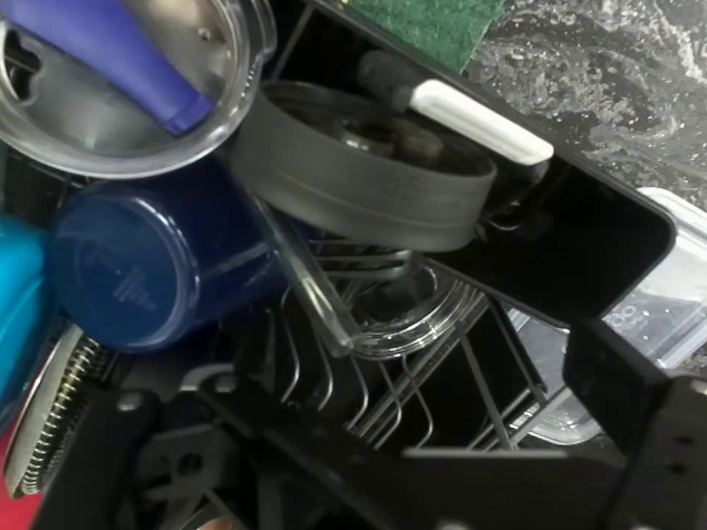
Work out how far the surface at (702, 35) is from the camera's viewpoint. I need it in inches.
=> 13.5 inches or so.
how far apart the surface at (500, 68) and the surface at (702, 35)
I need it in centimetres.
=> Approximately 12.3 centimetres.
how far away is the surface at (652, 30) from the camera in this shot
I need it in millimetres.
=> Roughly 339 millimetres from the viewpoint.
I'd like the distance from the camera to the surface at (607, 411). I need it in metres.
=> Its depth is about 0.143 metres.
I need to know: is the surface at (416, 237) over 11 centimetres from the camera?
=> yes
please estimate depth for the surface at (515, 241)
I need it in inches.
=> I'd say 12.1 inches.
